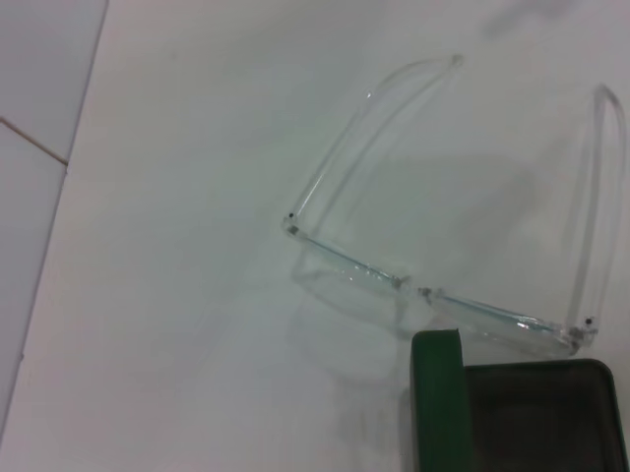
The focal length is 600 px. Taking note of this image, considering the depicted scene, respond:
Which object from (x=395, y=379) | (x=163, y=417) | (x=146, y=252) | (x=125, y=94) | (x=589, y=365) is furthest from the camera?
(x=125, y=94)

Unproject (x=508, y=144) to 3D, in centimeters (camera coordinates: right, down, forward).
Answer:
(10.3, -4.9, 31.0)

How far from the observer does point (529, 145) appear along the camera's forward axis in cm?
30.5

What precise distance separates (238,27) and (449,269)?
24.1 cm

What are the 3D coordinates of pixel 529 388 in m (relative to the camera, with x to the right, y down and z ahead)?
(0.093, 0.064, 0.255)

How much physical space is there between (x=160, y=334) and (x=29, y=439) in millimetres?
101

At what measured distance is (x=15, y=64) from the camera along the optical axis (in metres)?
0.389

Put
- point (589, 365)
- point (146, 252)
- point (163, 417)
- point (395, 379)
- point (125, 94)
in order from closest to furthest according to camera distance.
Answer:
point (589, 365), point (395, 379), point (163, 417), point (146, 252), point (125, 94)

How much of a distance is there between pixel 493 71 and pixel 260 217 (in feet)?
0.504

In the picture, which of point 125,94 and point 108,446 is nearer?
point 108,446

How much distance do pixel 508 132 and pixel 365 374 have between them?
5.68 inches

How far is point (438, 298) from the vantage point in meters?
0.292

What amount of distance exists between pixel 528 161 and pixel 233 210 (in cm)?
16.8

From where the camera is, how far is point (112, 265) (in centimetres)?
38.4

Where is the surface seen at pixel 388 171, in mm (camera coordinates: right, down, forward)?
(44, -37, 332)

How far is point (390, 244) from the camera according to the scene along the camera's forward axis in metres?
0.314

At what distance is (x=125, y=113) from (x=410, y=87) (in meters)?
0.211

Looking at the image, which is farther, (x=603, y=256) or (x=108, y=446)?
(x=108, y=446)

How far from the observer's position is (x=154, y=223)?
385 mm

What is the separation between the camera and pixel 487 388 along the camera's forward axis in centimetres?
26.1

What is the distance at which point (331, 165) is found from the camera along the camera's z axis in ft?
1.142

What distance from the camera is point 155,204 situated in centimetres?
39.1

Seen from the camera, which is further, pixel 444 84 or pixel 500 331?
pixel 444 84
